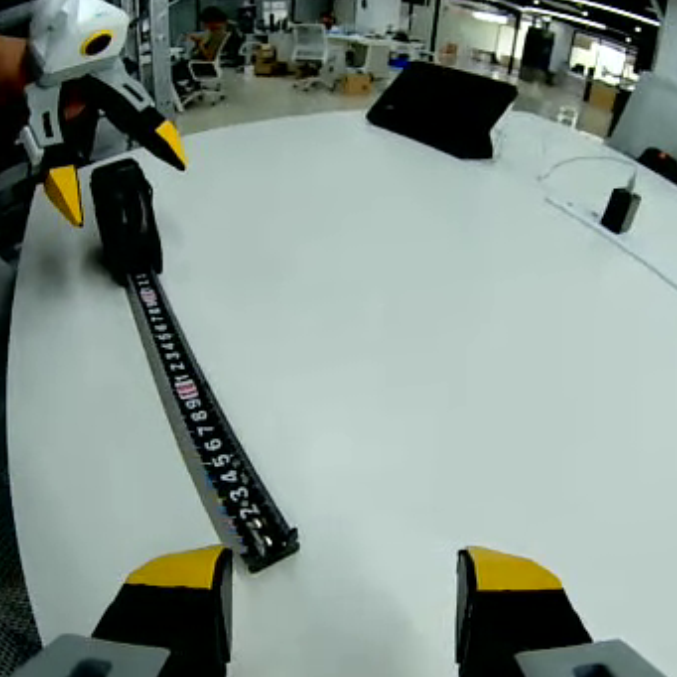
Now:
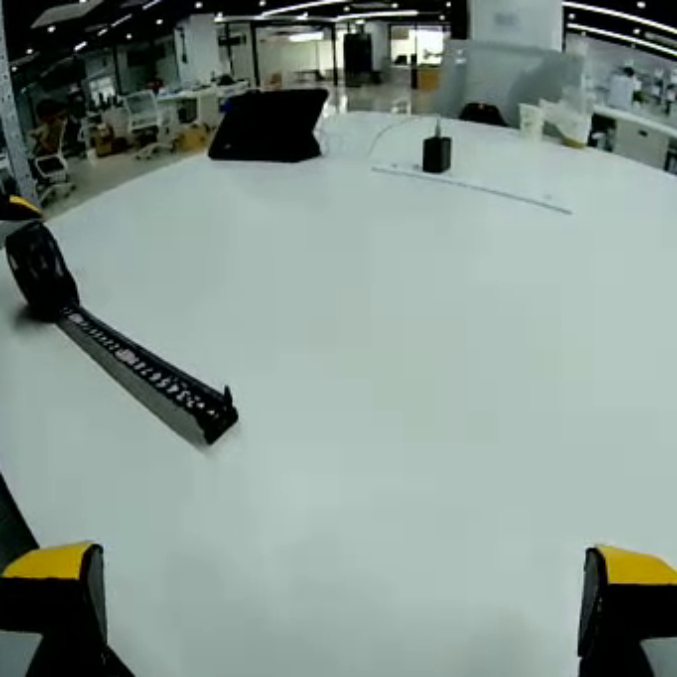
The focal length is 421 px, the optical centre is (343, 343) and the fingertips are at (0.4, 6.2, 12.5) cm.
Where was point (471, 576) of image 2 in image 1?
out of view
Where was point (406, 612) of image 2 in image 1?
out of view
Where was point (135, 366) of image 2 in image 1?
[186, 401]
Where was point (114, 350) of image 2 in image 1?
[170, 361]
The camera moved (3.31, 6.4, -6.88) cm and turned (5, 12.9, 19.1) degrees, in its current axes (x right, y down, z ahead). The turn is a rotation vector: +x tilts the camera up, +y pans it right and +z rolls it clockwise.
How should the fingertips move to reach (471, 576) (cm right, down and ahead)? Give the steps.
Same point in image 1: out of view, so can't triangulate
Depth by eye ≈ 15.1 cm
Right of the camera ≈ 5.4 cm
Down from the camera ≈ 9.8 cm
Offset = (right, down, depth) − fingertips = (5.4, 9.8, 15.1) − (0.4, 6.2, 12.5) = (5.0, 3.6, 2.6) cm
If I closed now, would that point be between the fingertips? no
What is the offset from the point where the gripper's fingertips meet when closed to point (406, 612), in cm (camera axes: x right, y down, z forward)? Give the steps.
Same point in image 1: out of view, so can't triangulate
Depth by eye ≈ 14.1 cm
Right of the camera ≈ 2.5 cm
Down from the camera ≈ 10.7 cm
Offset = (right, down, depth) − fingertips = (2.5, 10.7, 14.1) − (0.4, 6.2, 12.5) = (2.1, 4.5, 1.6) cm
If I closed now, would that point be between the fingertips? no
